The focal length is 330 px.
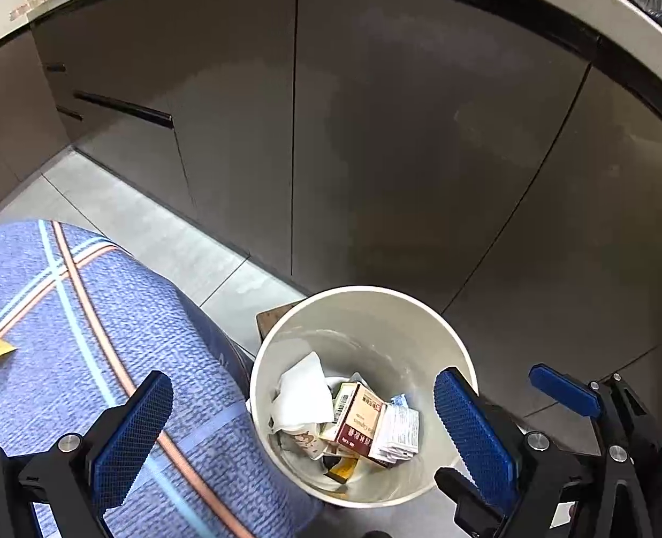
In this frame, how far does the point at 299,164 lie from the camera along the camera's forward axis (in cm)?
52.3

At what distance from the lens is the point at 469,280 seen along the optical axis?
0.48 metres

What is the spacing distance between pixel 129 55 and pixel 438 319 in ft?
2.64

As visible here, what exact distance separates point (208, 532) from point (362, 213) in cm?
48.0

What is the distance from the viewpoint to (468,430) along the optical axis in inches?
3.33

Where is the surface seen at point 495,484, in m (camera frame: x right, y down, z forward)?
(0.043, 0.054, 0.063)

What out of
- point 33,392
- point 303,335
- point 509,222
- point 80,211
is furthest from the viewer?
point 80,211

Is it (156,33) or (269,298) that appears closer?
(156,33)

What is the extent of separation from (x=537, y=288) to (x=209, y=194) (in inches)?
28.48

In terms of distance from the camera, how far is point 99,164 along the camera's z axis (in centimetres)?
109.9

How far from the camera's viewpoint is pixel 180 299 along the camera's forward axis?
0.19 meters

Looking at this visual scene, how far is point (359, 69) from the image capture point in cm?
35.0

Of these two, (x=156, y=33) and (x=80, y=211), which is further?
(x=80, y=211)

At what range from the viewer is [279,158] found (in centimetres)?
54.0

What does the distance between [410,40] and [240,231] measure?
624 mm

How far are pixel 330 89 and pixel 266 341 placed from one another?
0.33 metres

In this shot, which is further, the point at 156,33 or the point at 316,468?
the point at 156,33

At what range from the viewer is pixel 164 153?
2.430 feet

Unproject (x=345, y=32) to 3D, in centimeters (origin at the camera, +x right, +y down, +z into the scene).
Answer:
(2.4, -28.2, 31.9)

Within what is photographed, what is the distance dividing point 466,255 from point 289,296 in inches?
19.98

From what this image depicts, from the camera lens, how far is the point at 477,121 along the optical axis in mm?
317

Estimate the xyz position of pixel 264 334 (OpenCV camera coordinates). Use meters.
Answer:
(-0.112, 0.110, 0.537)

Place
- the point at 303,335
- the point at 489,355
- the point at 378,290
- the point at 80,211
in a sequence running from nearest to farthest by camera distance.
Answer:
1. the point at 378,290
2. the point at 303,335
3. the point at 489,355
4. the point at 80,211
